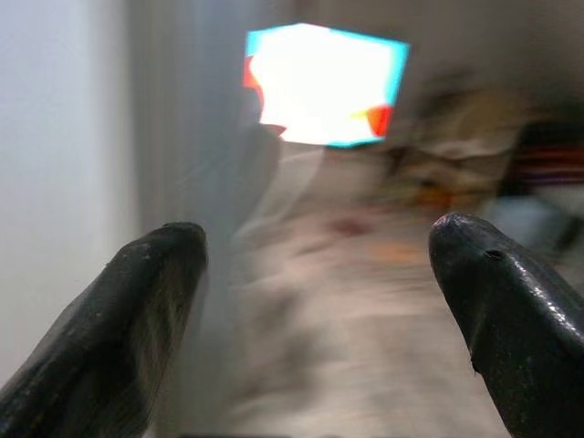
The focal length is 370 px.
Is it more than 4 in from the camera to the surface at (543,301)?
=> No.
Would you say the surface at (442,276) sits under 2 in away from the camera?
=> No.
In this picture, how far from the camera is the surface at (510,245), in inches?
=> The surface at (510,245) lies at roughly 3.0 in from the camera.
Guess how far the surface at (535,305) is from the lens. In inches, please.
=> In this image, the depth of the surface at (535,305) is roughly 2.5 in.
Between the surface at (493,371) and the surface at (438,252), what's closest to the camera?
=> Checking the surface at (493,371) against the surface at (438,252), the one with less depth is the surface at (493,371).
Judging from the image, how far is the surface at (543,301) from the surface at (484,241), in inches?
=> Measured in 3D, the distance from the surface at (543,301) to the surface at (484,241) is 0.9 in.
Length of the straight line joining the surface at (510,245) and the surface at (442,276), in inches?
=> distance from the surface at (510,245) to the surface at (442,276) is roughly 1.1 in
